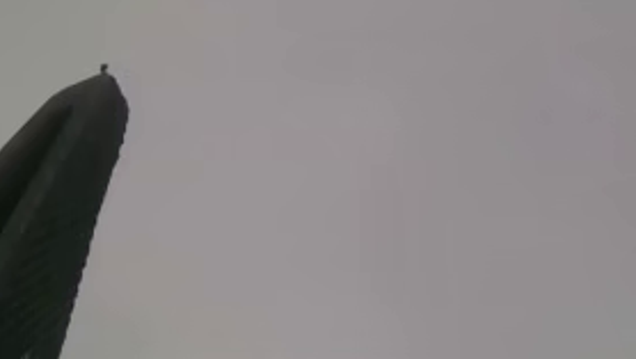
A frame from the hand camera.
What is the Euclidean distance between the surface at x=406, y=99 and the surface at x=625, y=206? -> About 0.103 m.
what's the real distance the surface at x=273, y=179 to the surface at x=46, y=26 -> About 0.149 m.
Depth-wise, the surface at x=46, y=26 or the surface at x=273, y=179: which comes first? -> The surface at x=273, y=179.
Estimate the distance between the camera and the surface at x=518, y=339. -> About 0.252 m.
